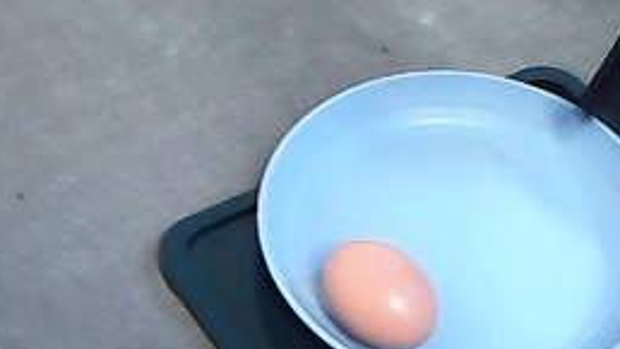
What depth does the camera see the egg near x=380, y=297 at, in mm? 490
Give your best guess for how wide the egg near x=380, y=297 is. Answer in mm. 51
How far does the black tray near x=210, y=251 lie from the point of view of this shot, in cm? 54.6
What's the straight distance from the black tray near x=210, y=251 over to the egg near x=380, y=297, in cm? 10.4
